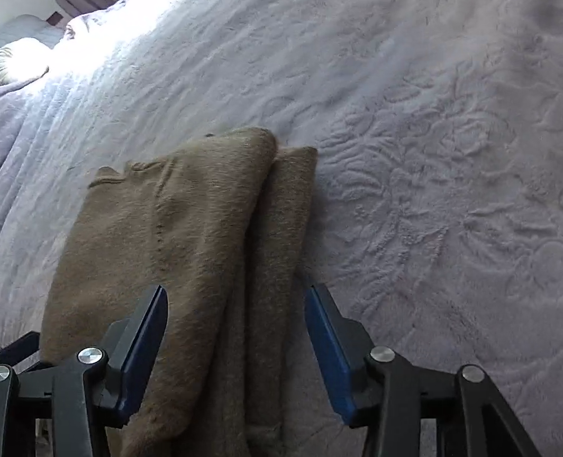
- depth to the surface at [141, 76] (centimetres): 48.4
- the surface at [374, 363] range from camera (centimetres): 7.8
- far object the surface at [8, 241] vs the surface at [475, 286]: surface at [8, 241]
